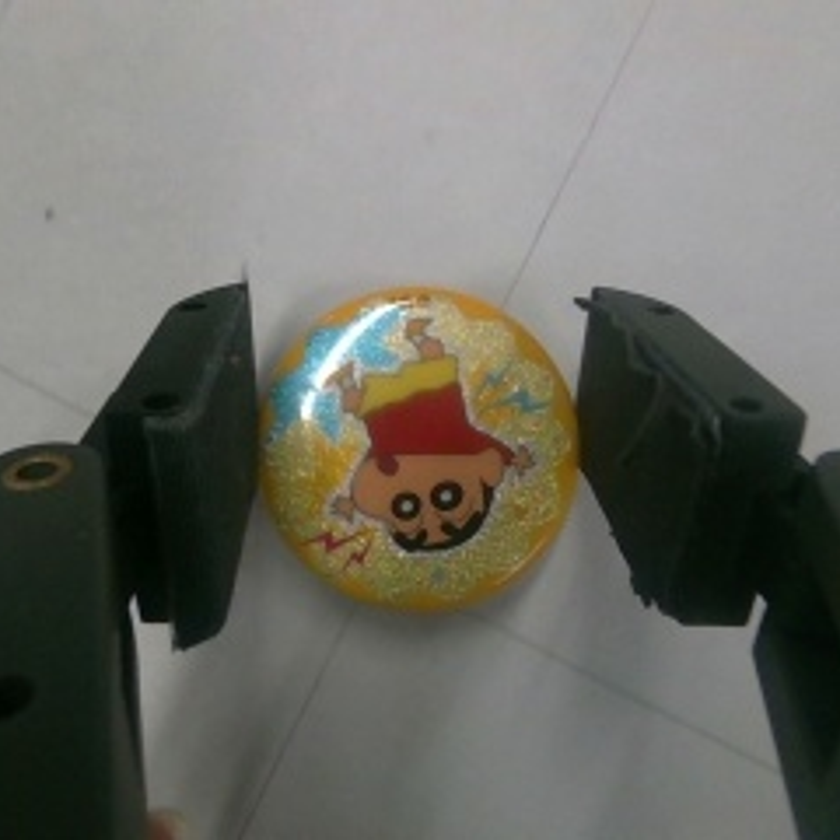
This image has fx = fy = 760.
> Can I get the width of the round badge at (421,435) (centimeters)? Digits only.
3.9
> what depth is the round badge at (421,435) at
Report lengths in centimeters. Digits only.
9.4
